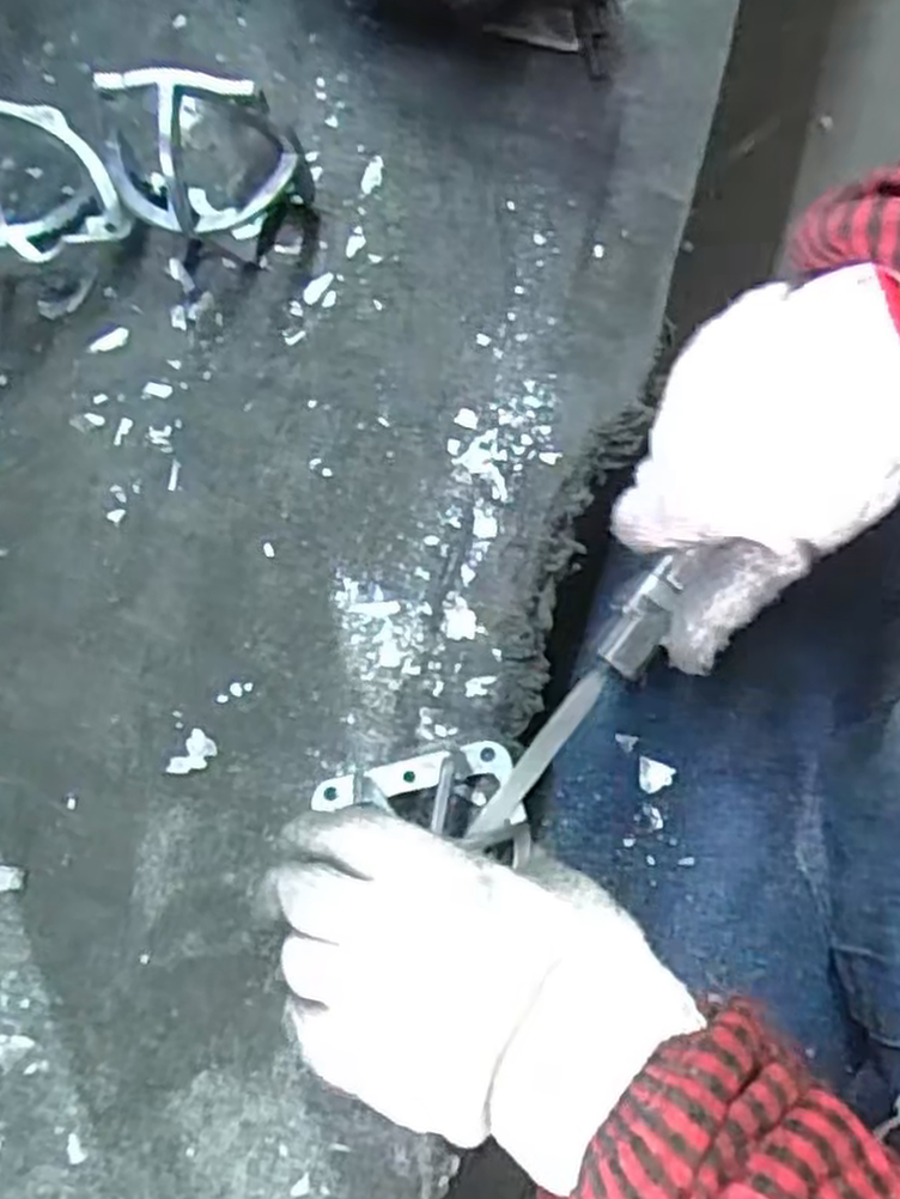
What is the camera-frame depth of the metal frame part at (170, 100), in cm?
39.2
